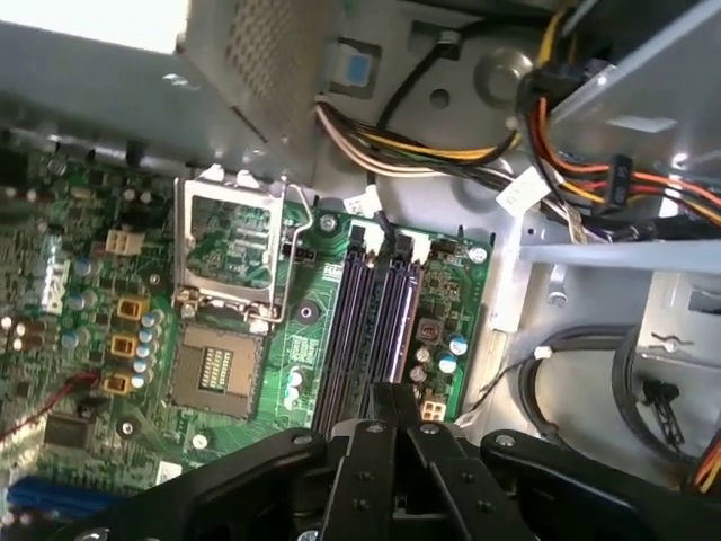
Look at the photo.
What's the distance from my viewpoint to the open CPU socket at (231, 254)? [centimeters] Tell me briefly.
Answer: The open CPU socket at (231, 254) appears at a camera distance of 21.1 centimeters.
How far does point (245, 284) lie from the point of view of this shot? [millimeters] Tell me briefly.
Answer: The depth of point (245, 284) is 210 millimeters.
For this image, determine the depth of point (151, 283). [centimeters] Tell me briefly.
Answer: From the lens, point (151, 283) is about 21.2 centimeters away.
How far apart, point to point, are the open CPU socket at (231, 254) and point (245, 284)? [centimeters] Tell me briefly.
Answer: The open CPU socket at (231, 254) and point (245, 284) sit about 1.6 centimeters from each other.
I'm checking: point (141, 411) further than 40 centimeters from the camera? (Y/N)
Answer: N
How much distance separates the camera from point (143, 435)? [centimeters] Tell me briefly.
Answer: In camera coordinates, point (143, 435) has a depth of 21.7 centimeters.
